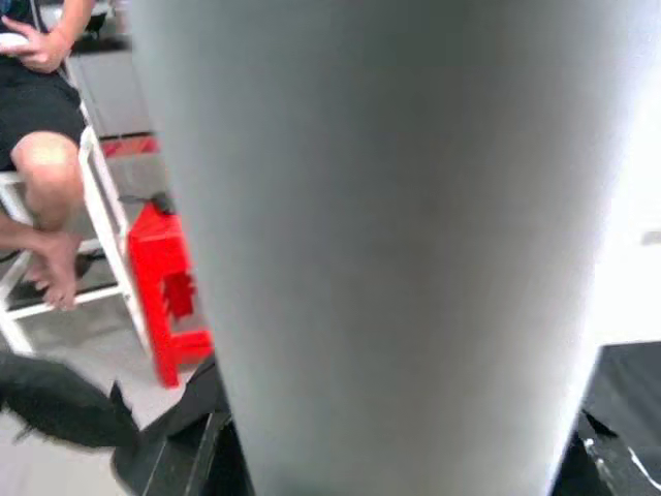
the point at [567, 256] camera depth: 0.04 meters
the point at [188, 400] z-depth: 0.07 meters
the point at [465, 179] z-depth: 0.03 meters
